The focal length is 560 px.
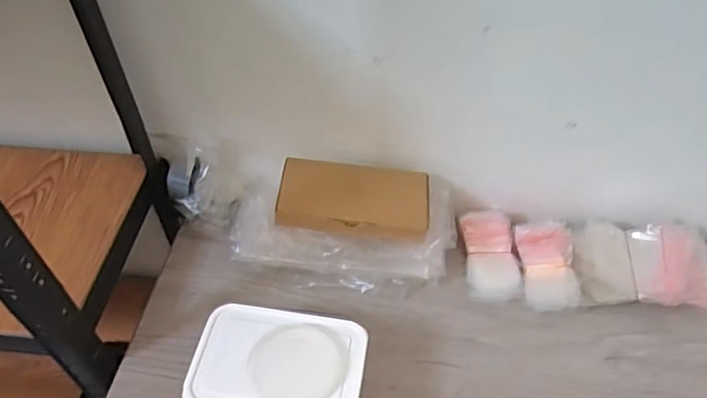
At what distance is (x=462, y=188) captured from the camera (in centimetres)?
82.3

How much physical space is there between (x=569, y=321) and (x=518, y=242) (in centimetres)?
12.3

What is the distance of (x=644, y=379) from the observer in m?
0.699

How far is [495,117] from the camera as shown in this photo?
81.7 centimetres

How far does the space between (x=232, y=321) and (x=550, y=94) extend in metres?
0.542

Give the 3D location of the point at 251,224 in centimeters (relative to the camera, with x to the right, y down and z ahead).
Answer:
(-13.9, 3.4, 76.0)

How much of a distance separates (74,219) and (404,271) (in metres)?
0.450

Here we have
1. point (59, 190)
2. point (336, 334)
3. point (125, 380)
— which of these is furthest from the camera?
point (59, 190)

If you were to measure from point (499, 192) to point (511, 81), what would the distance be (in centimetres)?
16.6

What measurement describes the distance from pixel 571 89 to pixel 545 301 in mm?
307

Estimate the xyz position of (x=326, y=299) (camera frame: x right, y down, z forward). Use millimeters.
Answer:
(-37, 137, 762)

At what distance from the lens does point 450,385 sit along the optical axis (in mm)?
691

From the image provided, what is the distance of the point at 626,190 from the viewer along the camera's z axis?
2.649 ft

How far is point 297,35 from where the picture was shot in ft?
2.123

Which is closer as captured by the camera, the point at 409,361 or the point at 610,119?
the point at 409,361

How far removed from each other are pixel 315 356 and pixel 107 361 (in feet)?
0.964

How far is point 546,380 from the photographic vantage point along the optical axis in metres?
0.699

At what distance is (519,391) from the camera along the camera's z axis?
693 millimetres

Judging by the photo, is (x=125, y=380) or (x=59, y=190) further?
(x=59, y=190)

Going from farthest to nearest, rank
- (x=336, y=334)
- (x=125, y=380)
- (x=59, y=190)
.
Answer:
(x=59, y=190) > (x=125, y=380) > (x=336, y=334)

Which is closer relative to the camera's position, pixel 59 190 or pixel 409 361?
pixel 409 361

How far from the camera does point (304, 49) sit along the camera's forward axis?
0.657 metres

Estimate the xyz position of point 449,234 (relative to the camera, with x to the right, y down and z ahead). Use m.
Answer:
(0.128, 0.047, 0.741)
